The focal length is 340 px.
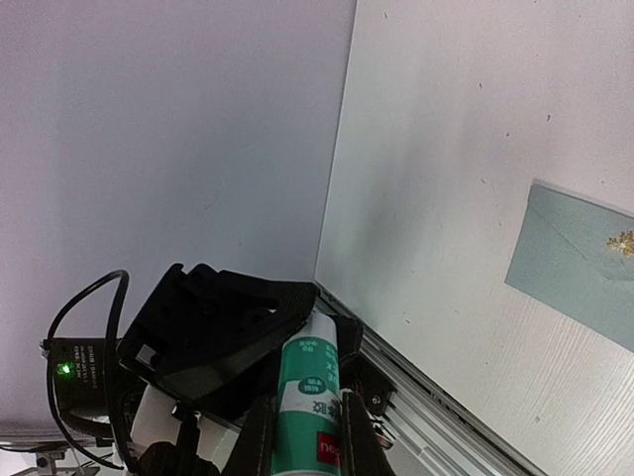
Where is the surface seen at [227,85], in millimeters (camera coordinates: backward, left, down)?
(-495, 132, -243)

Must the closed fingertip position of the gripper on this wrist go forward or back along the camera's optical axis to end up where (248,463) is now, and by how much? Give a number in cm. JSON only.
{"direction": "back", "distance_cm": 3.3}

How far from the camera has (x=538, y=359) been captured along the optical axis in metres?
0.293

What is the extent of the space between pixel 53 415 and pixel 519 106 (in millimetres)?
492

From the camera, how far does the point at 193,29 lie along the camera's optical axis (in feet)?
1.436

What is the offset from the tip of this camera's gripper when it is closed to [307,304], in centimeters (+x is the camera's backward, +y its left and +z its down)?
(-2.3, 0.0, -2.9)

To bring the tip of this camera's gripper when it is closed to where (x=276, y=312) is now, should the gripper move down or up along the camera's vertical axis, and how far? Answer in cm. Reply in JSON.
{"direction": "up", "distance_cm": 2.5}

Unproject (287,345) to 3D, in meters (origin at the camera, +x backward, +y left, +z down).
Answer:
(-0.111, 0.008, 0.036)

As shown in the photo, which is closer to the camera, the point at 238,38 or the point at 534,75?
the point at 534,75

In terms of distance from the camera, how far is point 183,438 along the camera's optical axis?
15.5 centimetres

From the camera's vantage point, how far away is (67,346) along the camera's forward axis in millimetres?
173

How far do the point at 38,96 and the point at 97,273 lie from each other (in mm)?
302

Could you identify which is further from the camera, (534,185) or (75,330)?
(75,330)

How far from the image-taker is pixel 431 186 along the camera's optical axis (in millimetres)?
429

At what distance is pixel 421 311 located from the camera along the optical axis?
1.474ft

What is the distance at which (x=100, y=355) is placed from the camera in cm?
18.2

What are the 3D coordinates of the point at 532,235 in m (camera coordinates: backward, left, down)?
(-0.303, -0.231, -0.003)

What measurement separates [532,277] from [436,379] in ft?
0.657

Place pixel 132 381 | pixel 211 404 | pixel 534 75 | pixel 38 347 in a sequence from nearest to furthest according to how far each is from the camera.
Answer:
1. pixel 211 404
2. pixel 132 381
3. pixel 534 75
4. pixel 38 347

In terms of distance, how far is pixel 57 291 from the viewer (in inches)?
18.36

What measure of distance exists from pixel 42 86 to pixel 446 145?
1.905ft

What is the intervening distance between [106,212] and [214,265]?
0.694 feet

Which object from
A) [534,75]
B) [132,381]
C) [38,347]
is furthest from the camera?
[38,347]

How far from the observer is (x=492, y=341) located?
346 mm

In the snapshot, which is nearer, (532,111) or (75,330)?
(532,111)

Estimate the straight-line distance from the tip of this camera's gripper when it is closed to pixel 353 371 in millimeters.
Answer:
488

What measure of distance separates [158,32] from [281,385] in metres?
0.526
